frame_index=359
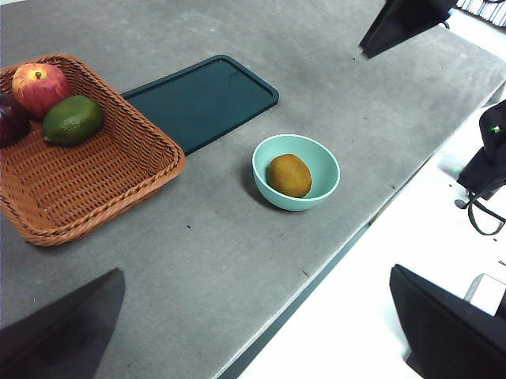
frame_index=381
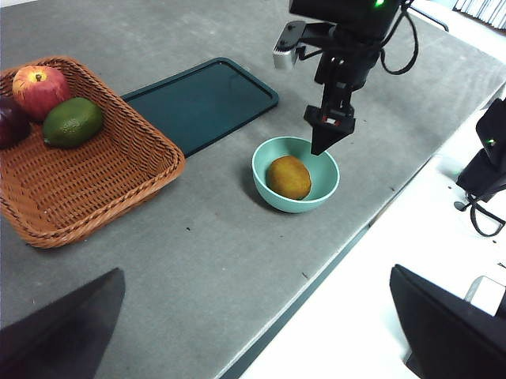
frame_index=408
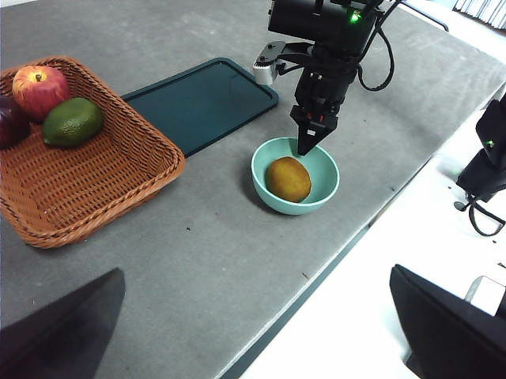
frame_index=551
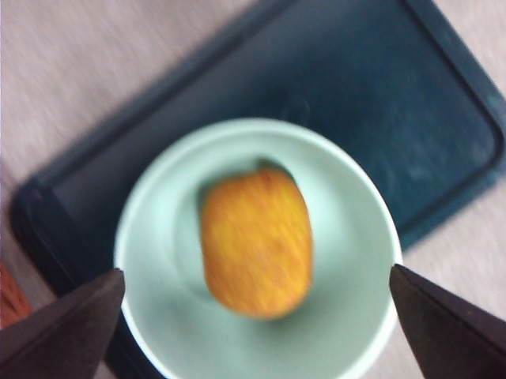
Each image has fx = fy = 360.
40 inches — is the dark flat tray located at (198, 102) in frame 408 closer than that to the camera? Yes
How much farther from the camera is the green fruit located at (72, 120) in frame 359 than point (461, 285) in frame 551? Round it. 10 inches
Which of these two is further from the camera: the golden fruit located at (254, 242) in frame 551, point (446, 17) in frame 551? Point (446, 17) in frame 551
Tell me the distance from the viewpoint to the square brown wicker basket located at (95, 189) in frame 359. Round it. Approximately 18 inches
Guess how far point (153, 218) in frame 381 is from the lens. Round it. Approximately 18 inches
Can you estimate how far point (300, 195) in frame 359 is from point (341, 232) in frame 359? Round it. Approximately 3 inches
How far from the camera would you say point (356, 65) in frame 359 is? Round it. Approximately 30 inches
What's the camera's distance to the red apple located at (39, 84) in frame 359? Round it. Approximately 18 inches
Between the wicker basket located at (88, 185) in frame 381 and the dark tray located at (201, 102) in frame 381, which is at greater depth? The dark tray
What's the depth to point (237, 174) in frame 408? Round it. Approximately 21 inches
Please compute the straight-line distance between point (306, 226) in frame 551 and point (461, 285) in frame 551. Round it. Approximately 4 inches
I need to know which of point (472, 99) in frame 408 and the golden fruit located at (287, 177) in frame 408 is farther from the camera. Point (472, 99) in frame 408
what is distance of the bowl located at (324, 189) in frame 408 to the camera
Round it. Approximately 19 inches
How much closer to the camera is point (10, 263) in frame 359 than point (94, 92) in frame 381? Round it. 5 inches
